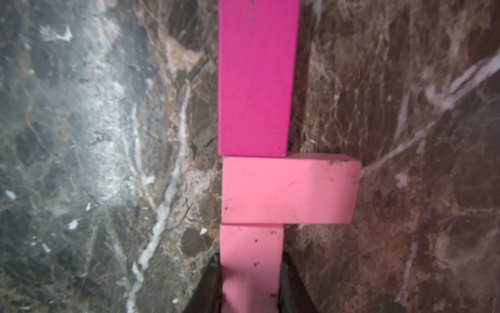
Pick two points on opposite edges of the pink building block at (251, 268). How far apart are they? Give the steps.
True span: about 2.7 cm
Opposite edges: (222, 268), (280, 268)
Span in the image = 280 - 222 = 58 px
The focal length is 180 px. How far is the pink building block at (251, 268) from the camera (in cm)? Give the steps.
Distance from the camera = focal length * true span / span in the image = 180 * 2.7 / 58 = 8.4 cm
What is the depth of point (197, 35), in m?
0.07
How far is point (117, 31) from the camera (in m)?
0.07
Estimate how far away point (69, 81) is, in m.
0.07
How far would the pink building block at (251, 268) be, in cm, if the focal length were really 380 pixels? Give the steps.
Distance from the camera = focal length * true span / span in the image = 380 * 2.7 / 58 = 17.7 cm
